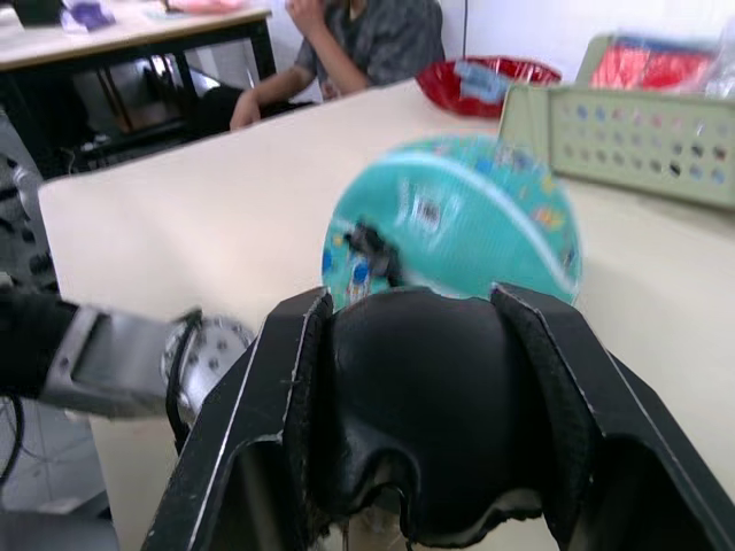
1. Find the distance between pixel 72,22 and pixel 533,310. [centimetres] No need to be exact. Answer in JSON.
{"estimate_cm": 175}
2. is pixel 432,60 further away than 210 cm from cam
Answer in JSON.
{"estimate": false}
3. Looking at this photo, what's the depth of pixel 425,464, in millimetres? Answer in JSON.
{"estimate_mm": 61}
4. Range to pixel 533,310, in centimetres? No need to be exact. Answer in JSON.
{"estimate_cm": 7}
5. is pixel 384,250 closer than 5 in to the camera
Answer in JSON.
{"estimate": false}
